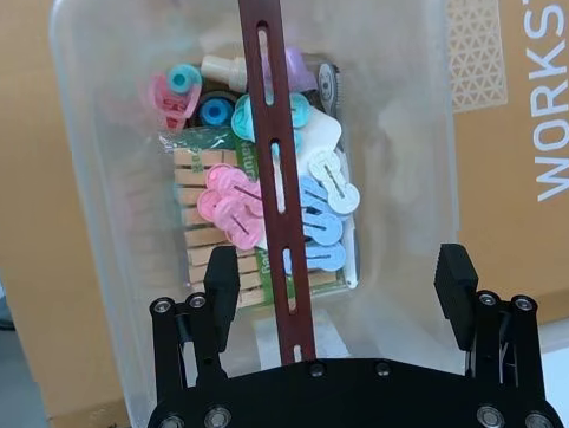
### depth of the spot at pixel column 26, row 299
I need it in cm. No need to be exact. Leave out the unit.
39

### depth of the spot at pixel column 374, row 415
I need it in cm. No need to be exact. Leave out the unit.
11

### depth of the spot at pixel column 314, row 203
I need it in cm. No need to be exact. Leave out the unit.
35

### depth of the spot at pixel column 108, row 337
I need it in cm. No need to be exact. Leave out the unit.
41

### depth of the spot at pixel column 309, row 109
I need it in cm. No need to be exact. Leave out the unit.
35

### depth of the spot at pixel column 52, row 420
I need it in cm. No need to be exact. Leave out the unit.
42

